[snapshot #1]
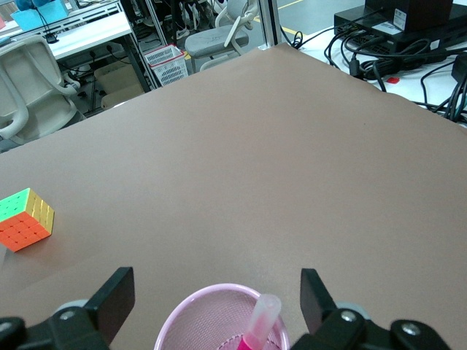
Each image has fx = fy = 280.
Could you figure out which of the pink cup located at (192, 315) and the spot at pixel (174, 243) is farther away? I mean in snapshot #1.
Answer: the spot at pixel (174, 243)
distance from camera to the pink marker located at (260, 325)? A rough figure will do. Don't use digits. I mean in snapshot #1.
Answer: eighteen centimetres
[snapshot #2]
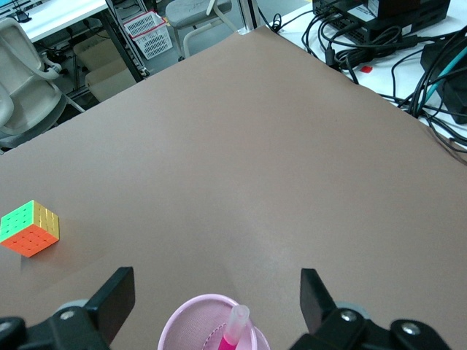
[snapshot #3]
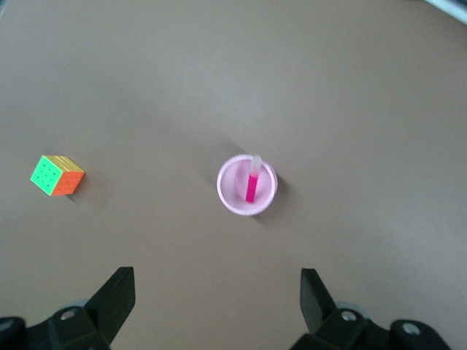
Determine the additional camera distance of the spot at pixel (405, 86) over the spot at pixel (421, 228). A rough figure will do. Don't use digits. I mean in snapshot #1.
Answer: twenty-two centimetres
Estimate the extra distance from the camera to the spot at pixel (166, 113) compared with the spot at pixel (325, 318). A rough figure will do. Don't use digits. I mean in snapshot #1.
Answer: fifty-four centimetres
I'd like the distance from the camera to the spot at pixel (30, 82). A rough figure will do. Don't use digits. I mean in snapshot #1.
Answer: one hundred thirty-eight centimetres
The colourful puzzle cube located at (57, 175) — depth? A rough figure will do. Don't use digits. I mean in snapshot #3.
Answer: fifty-six centimetres
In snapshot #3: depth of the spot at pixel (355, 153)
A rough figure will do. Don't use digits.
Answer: forty-nine centimetres
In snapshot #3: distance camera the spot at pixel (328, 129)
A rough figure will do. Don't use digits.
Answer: fifty centimetres
